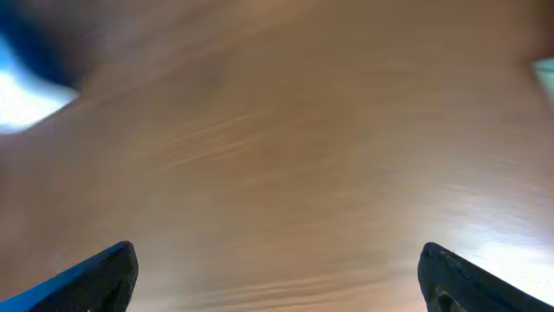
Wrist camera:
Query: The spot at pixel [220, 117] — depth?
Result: About 284 mm.
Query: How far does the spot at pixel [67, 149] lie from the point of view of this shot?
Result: I'd estimate 329 mm.
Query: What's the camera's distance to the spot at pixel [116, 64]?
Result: The spot at pixel [116, 64] sits about 303 mm away.
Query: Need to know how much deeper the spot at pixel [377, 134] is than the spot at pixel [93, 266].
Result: Close to 180 mm.
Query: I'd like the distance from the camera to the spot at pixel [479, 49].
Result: Roughly 231 mm.
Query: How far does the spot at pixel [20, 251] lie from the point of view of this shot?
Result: 362 mm.
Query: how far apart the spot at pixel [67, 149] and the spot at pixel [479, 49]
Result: My estimate is 434 mm.
